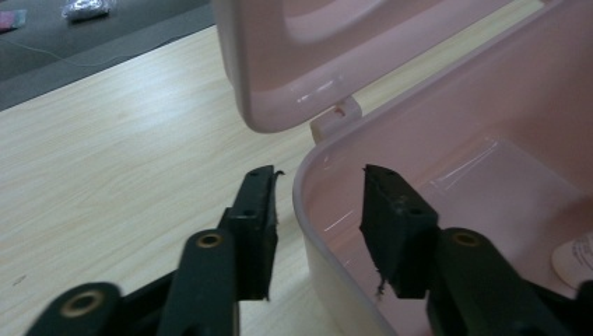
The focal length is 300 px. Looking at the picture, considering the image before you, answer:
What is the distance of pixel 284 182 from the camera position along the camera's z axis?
0.825 ft

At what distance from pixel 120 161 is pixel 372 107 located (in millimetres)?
239

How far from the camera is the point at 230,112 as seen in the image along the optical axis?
0.297m

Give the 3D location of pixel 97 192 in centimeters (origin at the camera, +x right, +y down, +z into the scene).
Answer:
(-16.7, 2.1, 25.4)

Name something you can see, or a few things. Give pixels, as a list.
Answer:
- lid (315, 42)

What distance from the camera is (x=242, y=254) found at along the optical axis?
0.247 ft

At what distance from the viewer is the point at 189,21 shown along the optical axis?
57.86 inches

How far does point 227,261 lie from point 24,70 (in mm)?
1762

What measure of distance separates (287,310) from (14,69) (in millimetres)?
1738

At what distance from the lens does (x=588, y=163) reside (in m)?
0.222

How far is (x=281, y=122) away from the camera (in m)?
0.111

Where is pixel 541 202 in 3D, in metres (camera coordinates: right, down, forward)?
(0.189, 0.027, 0.230)

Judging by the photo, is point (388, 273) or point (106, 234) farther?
point (106, 234)

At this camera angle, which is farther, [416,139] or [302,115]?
[416,139]

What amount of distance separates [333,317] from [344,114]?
0.139m

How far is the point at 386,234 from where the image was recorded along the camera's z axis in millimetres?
79

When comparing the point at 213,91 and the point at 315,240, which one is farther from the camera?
the point at 213,91

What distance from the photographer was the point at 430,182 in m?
0.240
